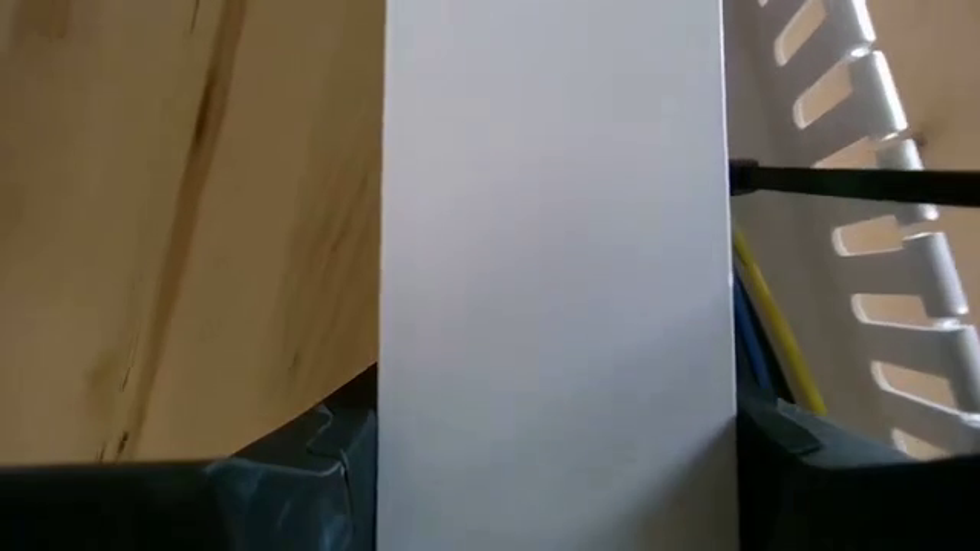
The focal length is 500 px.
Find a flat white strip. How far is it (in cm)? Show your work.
Pixel: (553, 276)
Edge pixels: (382, 275), (731, 275)
Size in pixels = 731 - 382 = 349 px
Actual size ~ 5.4 cm
Distance from the camera = focal length * actual size / size in pixels = 500 * 5.4 / 349 = 7.7 cm
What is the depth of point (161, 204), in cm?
16.4
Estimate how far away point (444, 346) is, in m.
0.078
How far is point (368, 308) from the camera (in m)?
0.146
